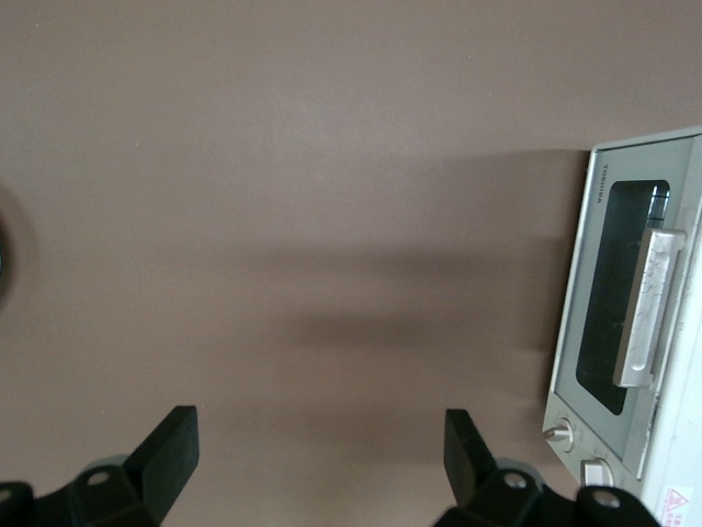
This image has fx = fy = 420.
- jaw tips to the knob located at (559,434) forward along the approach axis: 300 millimeters
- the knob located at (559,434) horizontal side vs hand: right
